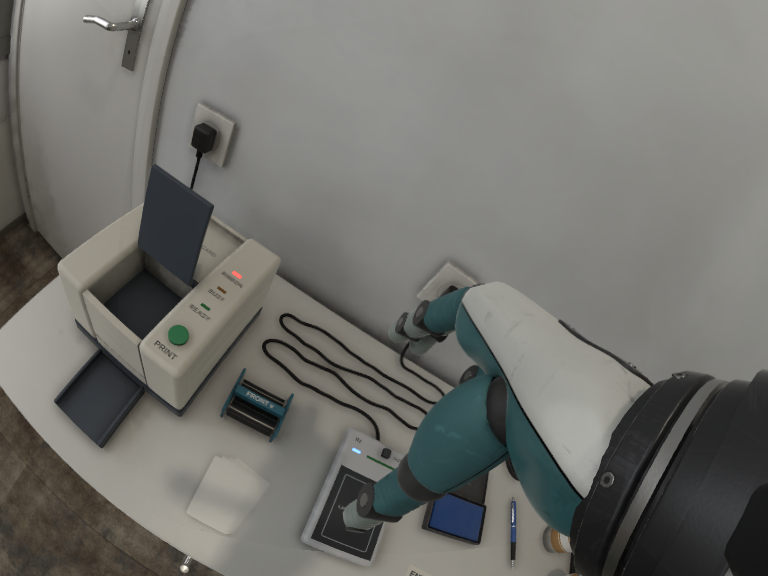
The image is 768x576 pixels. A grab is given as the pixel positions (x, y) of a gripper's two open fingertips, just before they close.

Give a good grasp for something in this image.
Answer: [[246, 434], [268, 388]]

